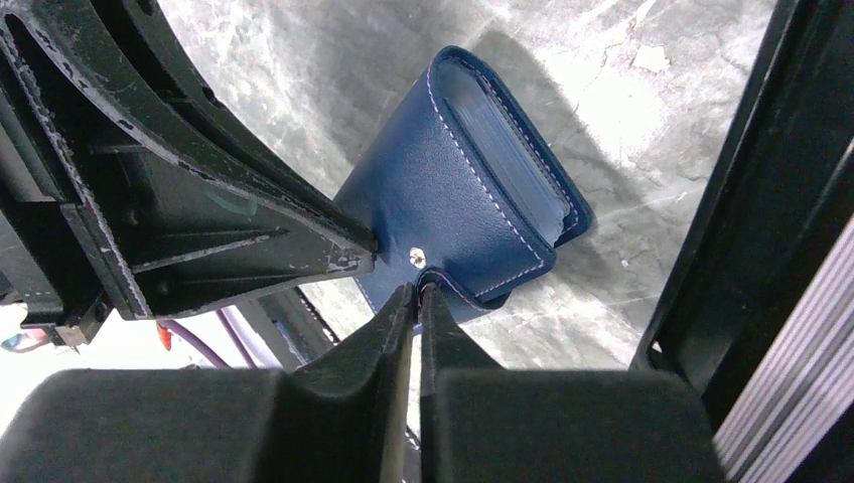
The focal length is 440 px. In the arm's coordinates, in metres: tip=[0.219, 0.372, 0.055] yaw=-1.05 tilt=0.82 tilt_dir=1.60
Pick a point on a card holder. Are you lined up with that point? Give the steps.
Card holder: pixel (460, 191)
Spot straight below the gripper: (490, 249)
Offset right in the picture ≈ 0.008 m (as if seen from straight overhead; perspective puts the point's pixel left of the landing spot)
Offset up in the picture ≈ 0.037 m
Picture right, in the arm's axes = (cos(yaw), sin(yaw)) = (cos(-1.05), sin(-1.05)) = (0.498, -0.867)
Picture up, in the arm's axes = (-sin(yaw), cos(yaw)) = (0.867, 0.498)
Move = offset right × picture right + offset up × picture up = 0.008 × (0.498, -0.867) + 0.037 × (0.867, 0.498) = (0.036, 0.011) m
Goal = tip + move = (0.219, 0.372) + (0.036, 0.011) = (0.255, 0.383) m
Length of the move = √(0.036² + 0.011²) = 0.038 m
Lined up (within 0.02 m)? 0.038 ≥ 0.02, so no
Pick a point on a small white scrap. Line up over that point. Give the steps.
Small white scrap: pixel (651, 59)
Spot straight below the gripper: (490, 249)
Offset right in the picture ≈ 0.045 m
Offset up in the picture ≈ 0.074 m
Picture right, in the arm's axes = (cos(yaw), sin(yaw)) = (cos(-1.05), sin(-1.05)) = (0.498, -0.867)
Picture up, in the arm's axes = (-sin(yaw), cos(yaw)) = (0.867, 0.498)
Move = offset right × picture right + offset up × picture up = 0.045 × (0.498, -0.867) + 0.074 × (0.867, 0.498) = (0.087, -0.002) m
Goal = tip + move = (0.219, 0.372) + (0.087, -0.002) = (0.306, 0.370) m
Length of the move = √(0.087² + (-0.002)²) = 0.087 m
Lined up to begin with (within 0.02 m)? 0.087 ≥ 0.02, so no
